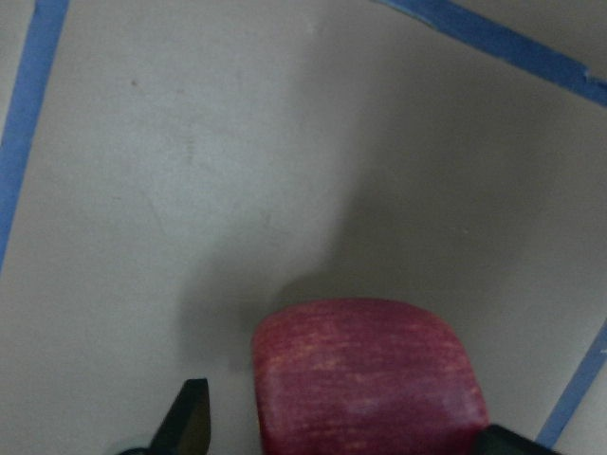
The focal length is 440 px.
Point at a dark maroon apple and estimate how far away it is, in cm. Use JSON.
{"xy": [358, 376], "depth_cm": 12.8}
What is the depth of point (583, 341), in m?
0.187
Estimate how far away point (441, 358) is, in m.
0.137
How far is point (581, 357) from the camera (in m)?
0.189
